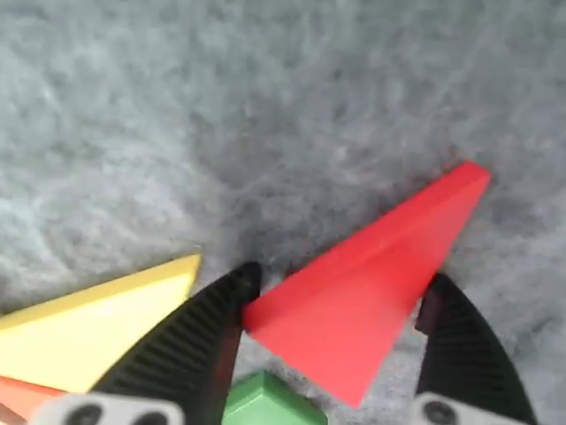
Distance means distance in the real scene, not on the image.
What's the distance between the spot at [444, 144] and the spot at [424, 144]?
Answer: 0.5 cm.
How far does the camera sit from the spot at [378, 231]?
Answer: 10.2 cm.
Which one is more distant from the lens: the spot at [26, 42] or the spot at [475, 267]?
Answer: The spot at [475, 267].
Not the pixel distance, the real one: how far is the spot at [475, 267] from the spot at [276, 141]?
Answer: 6.8 cm.
